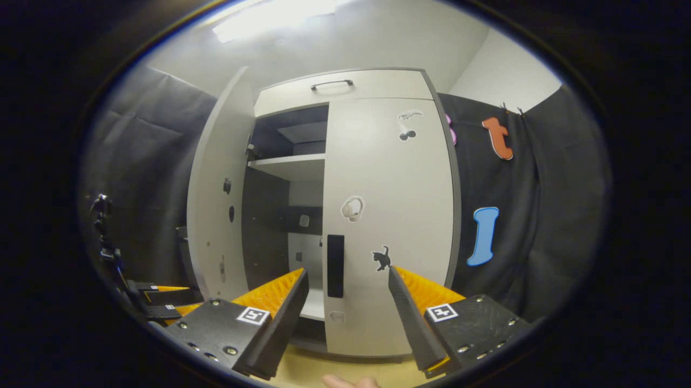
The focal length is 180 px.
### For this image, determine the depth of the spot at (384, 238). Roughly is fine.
approx. 32 cm

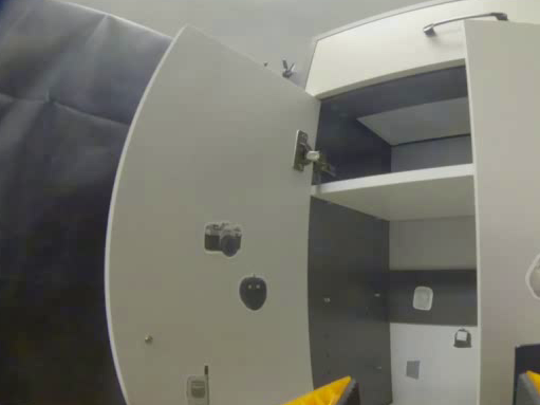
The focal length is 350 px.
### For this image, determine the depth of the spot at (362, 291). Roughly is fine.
approx. 55 cm

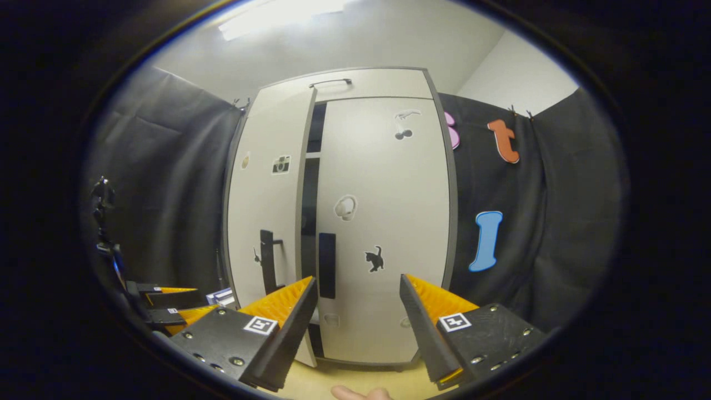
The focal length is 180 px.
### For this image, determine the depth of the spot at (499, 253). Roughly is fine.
approx. 62 cm

